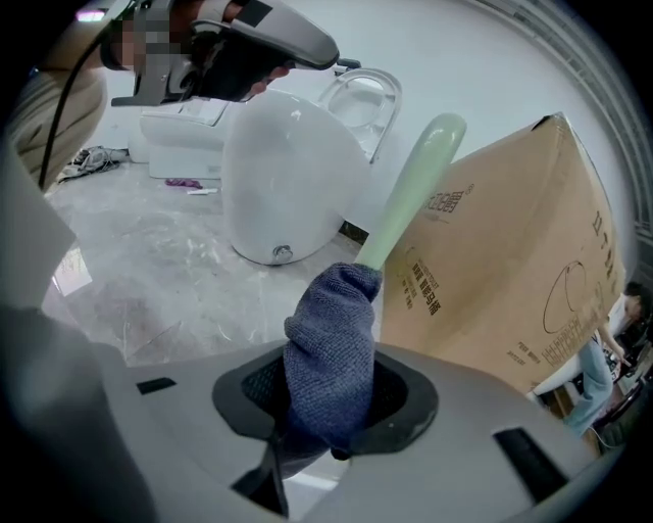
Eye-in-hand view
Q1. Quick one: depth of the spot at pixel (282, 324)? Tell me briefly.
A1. 32.0 cm, roughly.

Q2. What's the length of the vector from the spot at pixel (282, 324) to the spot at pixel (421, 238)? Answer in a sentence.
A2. My estimate is 52.1 cm.

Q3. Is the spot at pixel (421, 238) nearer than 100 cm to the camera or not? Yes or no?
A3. Yes.

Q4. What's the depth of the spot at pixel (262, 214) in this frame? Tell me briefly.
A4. 33.9 cm, roughly.

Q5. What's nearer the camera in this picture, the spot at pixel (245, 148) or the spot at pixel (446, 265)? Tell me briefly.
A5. Looks like the spot at pixel (245, 148).

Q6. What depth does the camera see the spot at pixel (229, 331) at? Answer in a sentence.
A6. It's 25.1 cm away.

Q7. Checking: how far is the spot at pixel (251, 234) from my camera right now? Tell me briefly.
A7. About 37.5 cm.

